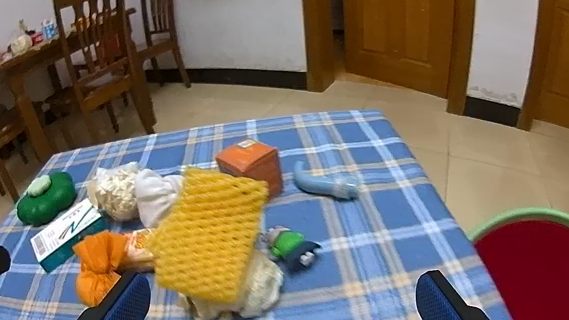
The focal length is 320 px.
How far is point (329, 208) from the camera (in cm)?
29.6
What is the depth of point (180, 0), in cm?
195.8
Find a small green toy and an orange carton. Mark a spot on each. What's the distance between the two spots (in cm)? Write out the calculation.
Small green toy: pixel (49, 195), depth ≈ 31.9 cm
Orange carton: pixel (248, 158), depth ≈ 28.6 cm
Offset across the image ≈ 26.8 cm
Depth offset = 31.9 - 28.6 = 3.3 cm
Straight-line distance = √(offset across the image² + depth offset²) = √(26.8² + 3.3²) = 27.0 cm
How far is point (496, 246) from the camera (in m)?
0.304
